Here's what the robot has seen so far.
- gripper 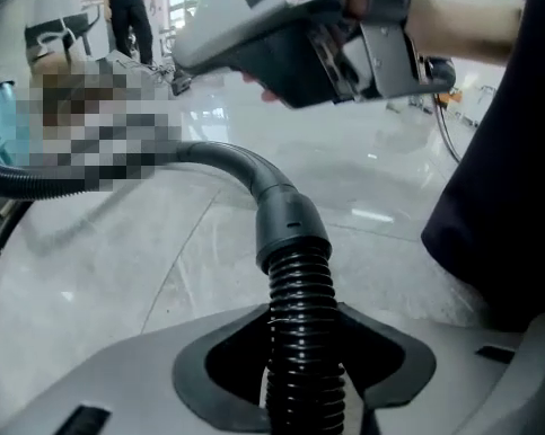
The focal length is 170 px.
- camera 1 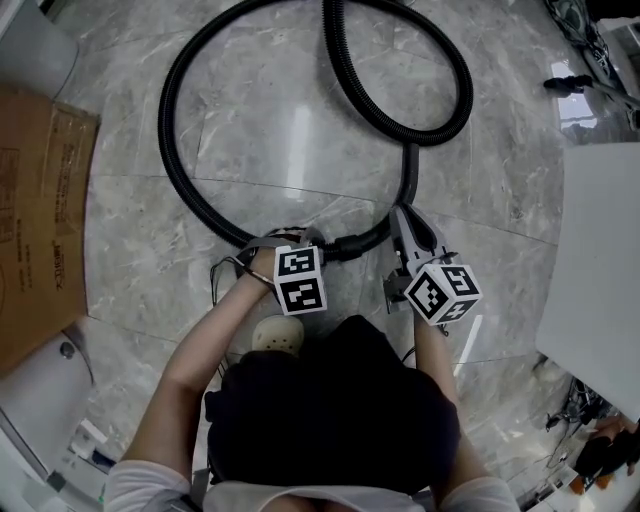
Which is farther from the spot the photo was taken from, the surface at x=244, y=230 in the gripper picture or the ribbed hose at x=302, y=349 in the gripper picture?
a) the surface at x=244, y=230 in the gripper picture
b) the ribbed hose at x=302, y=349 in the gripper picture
a

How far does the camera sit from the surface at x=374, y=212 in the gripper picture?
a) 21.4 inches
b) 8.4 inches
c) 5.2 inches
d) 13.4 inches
b

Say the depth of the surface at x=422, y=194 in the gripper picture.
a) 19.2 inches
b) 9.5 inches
b

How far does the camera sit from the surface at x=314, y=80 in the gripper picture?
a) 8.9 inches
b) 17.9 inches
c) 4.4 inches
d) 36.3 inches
c

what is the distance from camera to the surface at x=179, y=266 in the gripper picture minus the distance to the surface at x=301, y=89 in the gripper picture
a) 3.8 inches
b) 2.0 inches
b

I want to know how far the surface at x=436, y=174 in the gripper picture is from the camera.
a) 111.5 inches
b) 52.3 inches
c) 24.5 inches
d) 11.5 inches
d

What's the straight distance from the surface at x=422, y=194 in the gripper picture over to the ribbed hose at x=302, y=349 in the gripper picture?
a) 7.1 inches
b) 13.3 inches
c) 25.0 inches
b

